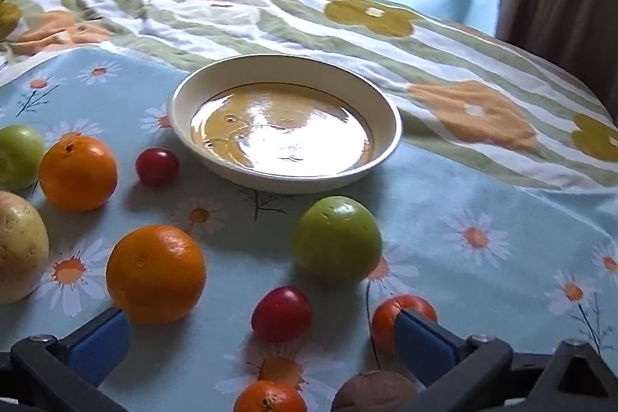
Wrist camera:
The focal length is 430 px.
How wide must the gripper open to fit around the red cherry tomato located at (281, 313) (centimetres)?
3.7 centimeters

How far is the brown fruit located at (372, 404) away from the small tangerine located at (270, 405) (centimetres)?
4.8 centimeters

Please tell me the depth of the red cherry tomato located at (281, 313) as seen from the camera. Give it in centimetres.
23.2 centimeters

